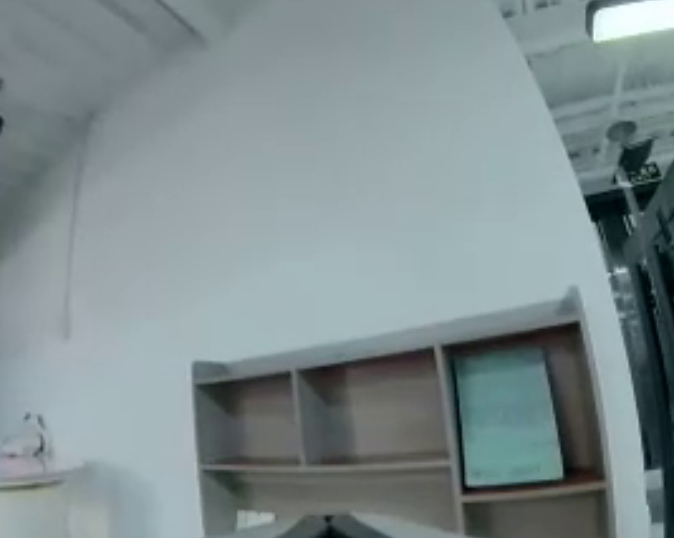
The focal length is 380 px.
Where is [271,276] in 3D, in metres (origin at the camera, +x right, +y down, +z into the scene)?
(-0.184, 0.019, 1.062)

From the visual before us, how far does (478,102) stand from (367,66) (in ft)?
1.226

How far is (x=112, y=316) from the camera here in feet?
4.526

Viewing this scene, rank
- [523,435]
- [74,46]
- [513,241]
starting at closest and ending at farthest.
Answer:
[523,435] < [513,241] < [74,46]

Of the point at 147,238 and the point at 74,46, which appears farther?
the point at 74,46

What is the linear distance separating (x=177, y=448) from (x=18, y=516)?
1.812 feet

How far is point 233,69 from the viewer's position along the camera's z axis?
55.92 inches

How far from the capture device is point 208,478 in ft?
2.785

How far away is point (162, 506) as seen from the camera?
1036 millimetres

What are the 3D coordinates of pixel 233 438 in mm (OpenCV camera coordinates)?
(-284, 460, 951)

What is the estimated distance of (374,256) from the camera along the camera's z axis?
3.068ft

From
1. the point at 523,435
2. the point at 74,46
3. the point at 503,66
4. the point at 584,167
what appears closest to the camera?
the point at 523,435

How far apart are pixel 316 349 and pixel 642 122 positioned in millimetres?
2863

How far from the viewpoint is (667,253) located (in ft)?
2.939

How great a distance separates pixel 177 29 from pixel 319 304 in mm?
1624

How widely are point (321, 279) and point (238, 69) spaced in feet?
3.199

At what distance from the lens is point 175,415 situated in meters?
1.100

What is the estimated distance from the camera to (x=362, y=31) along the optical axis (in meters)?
1.172

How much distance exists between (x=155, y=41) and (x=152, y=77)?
182 mm

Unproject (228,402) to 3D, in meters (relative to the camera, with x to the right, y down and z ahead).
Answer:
(-0.300, 0.365, 0.979)

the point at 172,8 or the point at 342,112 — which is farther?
the point at 172,8

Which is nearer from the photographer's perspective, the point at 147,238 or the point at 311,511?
the point at 311,511

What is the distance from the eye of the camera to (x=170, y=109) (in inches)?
61.39
